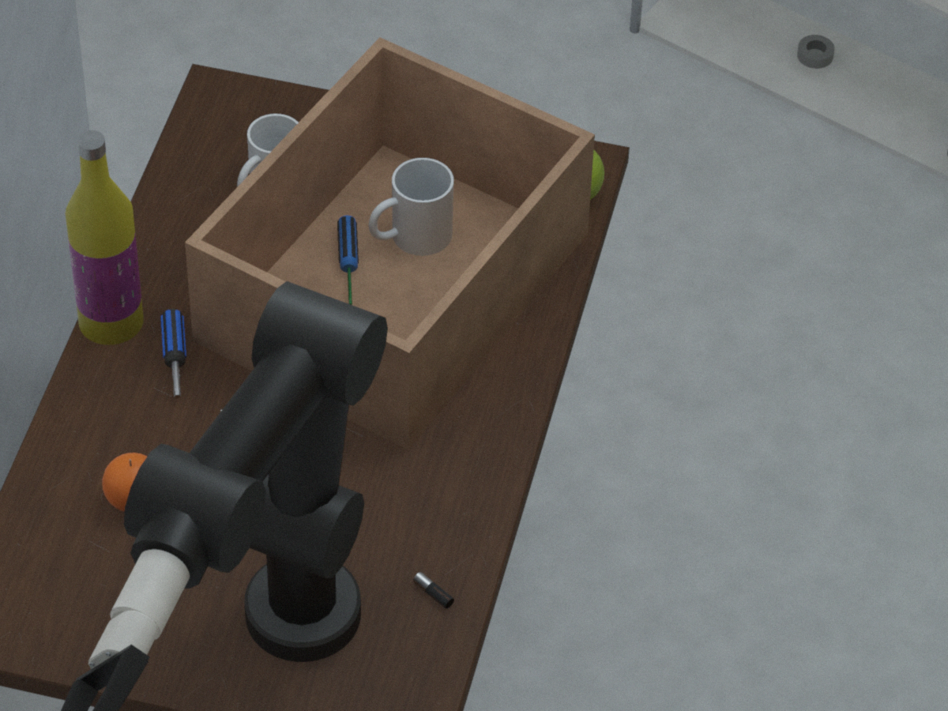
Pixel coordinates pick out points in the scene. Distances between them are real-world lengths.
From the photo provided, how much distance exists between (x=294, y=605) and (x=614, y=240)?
4.783ft

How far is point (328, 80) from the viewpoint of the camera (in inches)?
183.24

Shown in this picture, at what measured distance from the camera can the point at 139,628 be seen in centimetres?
271.7

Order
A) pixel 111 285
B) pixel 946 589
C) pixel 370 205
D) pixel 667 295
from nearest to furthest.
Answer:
pixel 111 285
pixel 370 205
pixel 946 589
pixel 667 295

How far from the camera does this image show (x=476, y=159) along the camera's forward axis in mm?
3567

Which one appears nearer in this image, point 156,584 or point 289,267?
point 156,584

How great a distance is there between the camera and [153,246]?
11.603 feet

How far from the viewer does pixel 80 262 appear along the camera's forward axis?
333.6 centimetres

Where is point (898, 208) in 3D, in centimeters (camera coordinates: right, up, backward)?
(64.9, 22.5, -450.1)

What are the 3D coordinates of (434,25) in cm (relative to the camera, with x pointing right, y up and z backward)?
(-6.3, 53.1, -474.2)

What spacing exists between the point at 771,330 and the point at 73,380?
1.300m

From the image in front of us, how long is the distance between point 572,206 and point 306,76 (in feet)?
4.179

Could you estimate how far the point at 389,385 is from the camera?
3.275 meters

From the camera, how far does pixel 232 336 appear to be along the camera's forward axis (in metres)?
3.387

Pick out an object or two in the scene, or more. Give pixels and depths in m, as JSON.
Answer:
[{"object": "battery", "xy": [433, 590], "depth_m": 3.198}, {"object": "mug", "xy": [419, 208], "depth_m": 3.469}]

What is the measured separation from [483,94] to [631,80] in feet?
4.005

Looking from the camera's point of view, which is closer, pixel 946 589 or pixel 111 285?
pixel 111 285

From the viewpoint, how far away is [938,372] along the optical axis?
4.288 metres
